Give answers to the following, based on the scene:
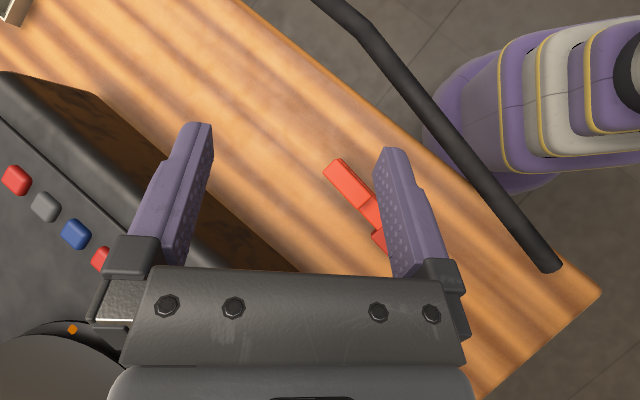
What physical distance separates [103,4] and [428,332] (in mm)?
591

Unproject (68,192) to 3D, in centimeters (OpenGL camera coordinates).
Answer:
(-26.6, 0.8, -32.4)

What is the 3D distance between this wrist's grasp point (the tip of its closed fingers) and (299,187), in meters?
0.29

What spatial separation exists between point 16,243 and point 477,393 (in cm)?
58.9

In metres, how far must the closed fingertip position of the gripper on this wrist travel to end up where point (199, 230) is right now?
0.24

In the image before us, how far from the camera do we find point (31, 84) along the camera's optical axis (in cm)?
34.8

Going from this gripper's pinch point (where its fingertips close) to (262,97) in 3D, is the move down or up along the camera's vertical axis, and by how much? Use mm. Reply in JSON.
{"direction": "up", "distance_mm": 118}

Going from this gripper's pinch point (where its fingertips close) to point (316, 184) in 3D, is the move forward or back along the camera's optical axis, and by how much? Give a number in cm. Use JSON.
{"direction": "forward", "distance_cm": 28.4}

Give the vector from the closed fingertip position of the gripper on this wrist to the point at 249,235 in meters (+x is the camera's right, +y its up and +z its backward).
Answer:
(-0.084, -0.067, -0.273)

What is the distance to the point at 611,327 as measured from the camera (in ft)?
3.43

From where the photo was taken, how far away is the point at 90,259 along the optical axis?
1.075 feet

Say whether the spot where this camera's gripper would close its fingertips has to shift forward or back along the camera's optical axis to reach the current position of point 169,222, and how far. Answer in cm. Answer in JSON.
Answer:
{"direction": "back", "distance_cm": 4.3}

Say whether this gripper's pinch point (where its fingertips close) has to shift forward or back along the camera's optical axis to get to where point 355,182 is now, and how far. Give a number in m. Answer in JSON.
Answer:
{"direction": "forward", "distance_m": 0.243}

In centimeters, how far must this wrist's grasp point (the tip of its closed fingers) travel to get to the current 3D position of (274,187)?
30.1

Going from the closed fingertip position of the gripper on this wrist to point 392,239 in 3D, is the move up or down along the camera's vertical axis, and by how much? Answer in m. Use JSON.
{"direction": "down", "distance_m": 0.035}

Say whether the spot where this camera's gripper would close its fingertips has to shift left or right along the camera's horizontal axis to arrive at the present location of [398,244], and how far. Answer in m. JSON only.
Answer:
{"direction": "right", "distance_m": 0.035}

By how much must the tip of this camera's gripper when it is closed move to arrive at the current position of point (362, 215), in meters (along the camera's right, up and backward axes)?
(0.065, -0.041, -0.278)

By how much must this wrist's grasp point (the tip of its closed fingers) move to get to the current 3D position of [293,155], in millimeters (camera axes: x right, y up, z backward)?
(-27, 39, -286)

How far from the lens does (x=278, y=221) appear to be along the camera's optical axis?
0.43 meters

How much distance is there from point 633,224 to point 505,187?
1.707ft
